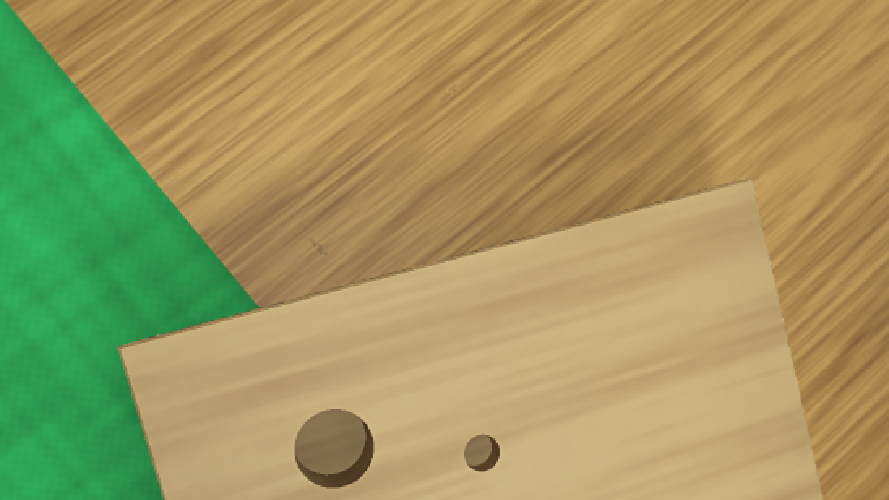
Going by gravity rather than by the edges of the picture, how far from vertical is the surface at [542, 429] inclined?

roughly 90 degrees

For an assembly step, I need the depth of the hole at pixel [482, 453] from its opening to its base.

roughly 0.6 centimeters

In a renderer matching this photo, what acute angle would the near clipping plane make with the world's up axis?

roughly 77 degrees

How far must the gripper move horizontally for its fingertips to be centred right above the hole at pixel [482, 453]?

roughly 1.7 centimeters

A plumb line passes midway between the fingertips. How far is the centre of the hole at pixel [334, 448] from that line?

roughly 2.3 centimeters

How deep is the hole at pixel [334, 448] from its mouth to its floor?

roughly 1.3 centimeters

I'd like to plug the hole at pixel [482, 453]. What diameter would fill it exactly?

roughly 0.7 centimeters

